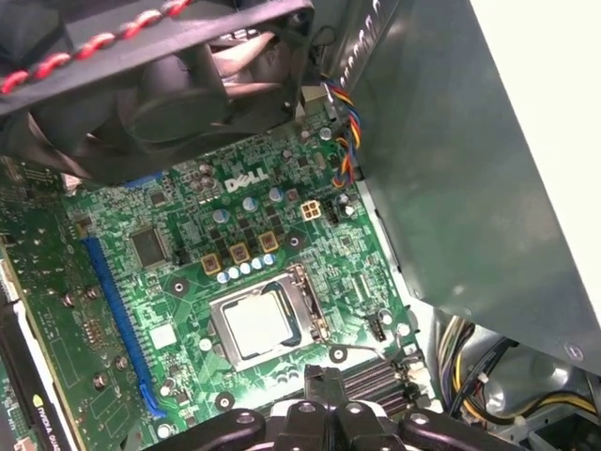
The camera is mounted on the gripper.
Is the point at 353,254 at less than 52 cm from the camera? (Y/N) Y
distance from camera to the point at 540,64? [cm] I'd say 9.5 cm.
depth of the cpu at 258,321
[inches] Maybe 8.7 in.
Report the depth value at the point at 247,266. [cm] About 22.2 cm.
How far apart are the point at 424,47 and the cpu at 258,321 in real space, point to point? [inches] About 6.6 in apart.
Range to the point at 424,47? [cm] Around 12.2 cm.
